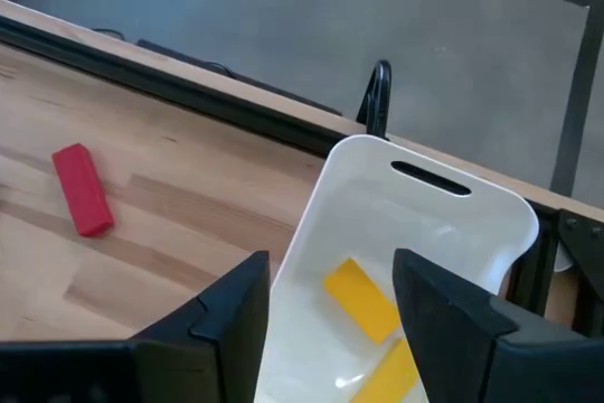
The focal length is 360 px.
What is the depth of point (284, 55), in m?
1.341
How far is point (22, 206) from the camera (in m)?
0.308
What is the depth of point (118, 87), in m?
0.339
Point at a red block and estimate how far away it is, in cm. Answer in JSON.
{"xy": [76, 172], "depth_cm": 29.9}
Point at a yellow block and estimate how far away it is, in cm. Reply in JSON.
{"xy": [350, 286], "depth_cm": 28.2}
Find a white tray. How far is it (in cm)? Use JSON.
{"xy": [377, 212], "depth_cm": 30.9}
